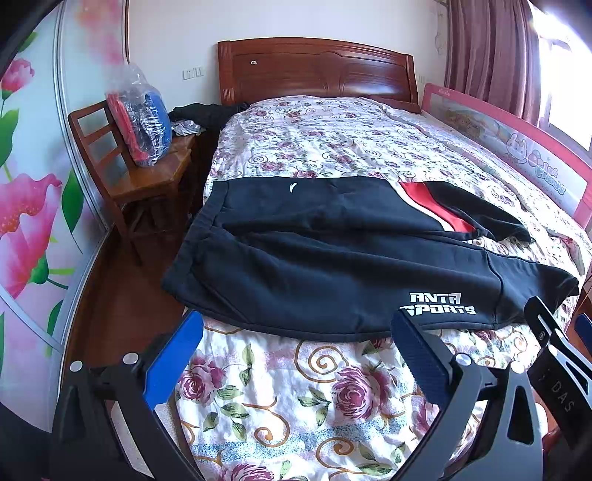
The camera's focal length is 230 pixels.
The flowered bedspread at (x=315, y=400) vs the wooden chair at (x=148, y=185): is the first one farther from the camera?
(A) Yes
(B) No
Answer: (B) No
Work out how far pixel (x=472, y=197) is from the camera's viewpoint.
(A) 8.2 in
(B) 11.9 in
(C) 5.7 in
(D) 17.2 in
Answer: (D) 17.2 in
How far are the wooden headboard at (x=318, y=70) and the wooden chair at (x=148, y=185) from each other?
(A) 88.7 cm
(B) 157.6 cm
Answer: (B) 157.6 cm
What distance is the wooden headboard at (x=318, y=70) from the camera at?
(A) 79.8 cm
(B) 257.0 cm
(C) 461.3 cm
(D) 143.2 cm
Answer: (D) 143.2 cm
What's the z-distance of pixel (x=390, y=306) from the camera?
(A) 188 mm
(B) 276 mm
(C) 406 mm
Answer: (B) 276 mm
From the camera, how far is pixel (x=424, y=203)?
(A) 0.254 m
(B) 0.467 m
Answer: (B) 0.467 m
